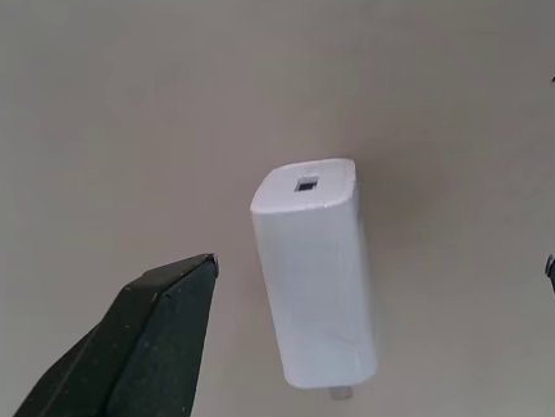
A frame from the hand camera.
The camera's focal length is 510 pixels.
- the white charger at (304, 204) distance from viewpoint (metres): 0.103
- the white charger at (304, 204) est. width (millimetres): 22
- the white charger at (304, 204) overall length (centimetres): 5.4
